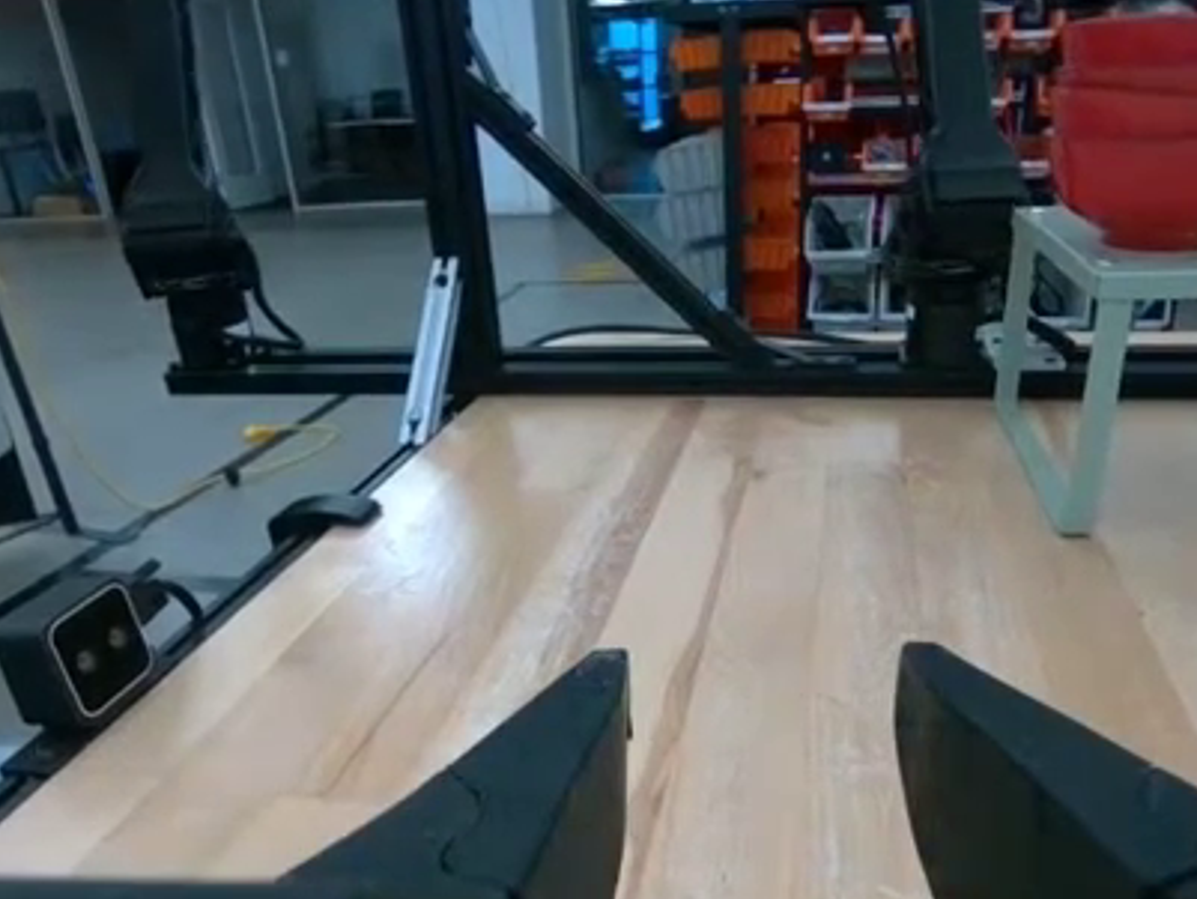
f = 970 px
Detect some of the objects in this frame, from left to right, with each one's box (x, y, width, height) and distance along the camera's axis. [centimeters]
1. orange storage bin: [672, 36, 47, 36], 247.7 cm
2. orange storage bin: [743, 122, 57, 45], 246.2 cm
3. orange storage bin: [743, 30, 60, 36], 240.1 cm
4. orange storage bin: [743, 173, 57, 48], 248.4 cm
5. orange storage bin: [743, 272, 60, 60], 258.6 cm
6. orange storage bin: [746, 233, 54, 39], 254.7 cm
7. orange storage bin: [809, 9, 54, 48], 234.6 cm

